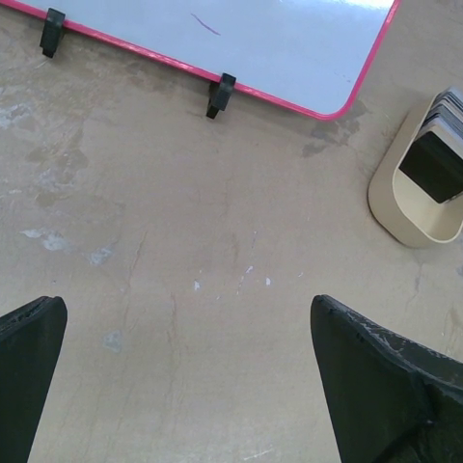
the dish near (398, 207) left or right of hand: Right
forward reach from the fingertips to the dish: 216 millimetres
